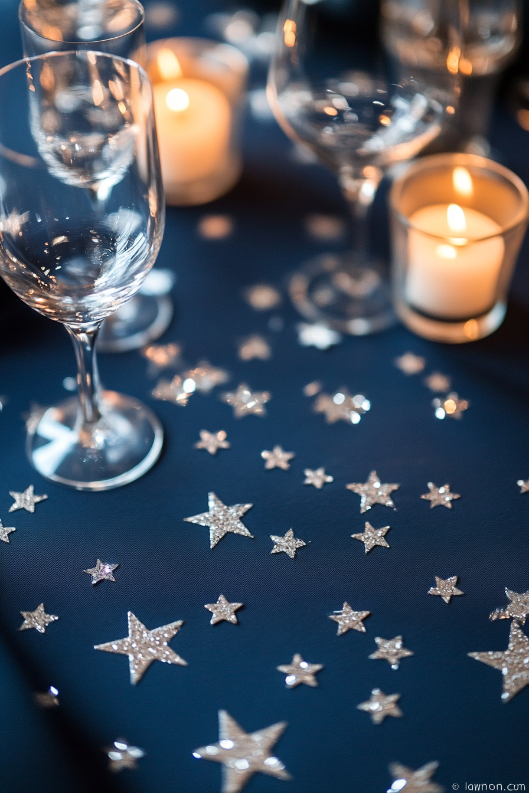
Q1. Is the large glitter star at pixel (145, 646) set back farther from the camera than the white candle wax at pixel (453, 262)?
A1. No

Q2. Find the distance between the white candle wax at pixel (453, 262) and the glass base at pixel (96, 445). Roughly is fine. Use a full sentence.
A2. The direct distance between the white candle wax at pixel (453, 262) and the glass base at pixel (96, 445) works out to 18 centimetres.

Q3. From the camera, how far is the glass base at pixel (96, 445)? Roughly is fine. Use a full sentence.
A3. From where the picture was taken, the glass base at pixel (96, 445) is about 55 centimetres away.

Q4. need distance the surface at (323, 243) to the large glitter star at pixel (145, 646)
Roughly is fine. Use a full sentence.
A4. Going straight from the surface at (323, 243) to the large glitter star at pixel (145, 646) covers 25 centimetres.

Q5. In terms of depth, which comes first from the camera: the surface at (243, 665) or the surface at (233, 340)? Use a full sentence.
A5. Weighing the surface at (243, 665) against the surface at (233, 340) for camera distance, the nearer is the surface at (243, 665).

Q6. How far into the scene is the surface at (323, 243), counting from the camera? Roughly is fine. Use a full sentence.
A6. Judging by eye, the surface at (323, 243) is 65 centimetres from the camera.

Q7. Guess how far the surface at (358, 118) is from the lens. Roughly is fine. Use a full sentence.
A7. From where the picture was taken, the surface at (358, 118) is about 58 centimetres away.

